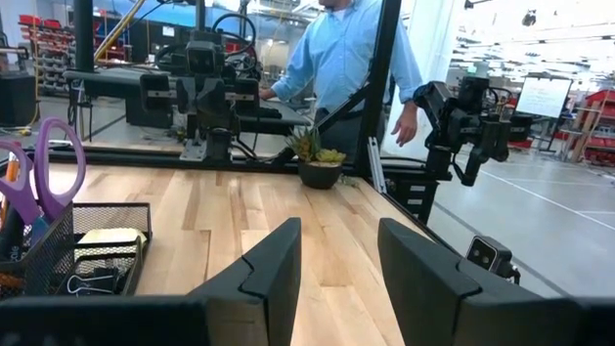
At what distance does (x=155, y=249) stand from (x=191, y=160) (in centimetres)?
39.4

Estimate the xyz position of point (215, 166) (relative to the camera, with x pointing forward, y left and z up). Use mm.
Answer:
(785, 226, 15)

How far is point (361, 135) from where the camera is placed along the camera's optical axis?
32.10 inches

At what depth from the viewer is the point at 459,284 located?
0.202ft

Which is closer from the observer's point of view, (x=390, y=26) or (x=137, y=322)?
(x=137, y=322)

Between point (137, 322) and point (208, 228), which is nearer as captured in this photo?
point (137, 322)

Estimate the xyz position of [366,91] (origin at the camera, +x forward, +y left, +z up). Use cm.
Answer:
(79.6, -14.7, 20.5)

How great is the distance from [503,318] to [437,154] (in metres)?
0.971

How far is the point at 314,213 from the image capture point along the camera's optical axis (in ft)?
1.912

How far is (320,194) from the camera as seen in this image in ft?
2.241

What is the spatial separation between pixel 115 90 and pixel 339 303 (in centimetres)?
119.2

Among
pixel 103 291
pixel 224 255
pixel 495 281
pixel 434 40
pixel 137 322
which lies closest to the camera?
pixel 137 322

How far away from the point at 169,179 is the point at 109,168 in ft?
0.497

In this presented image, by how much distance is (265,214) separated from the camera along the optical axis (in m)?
0.562

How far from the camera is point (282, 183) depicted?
72.8 centimetres

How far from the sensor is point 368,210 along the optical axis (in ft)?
2.024

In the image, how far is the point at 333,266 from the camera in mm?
419
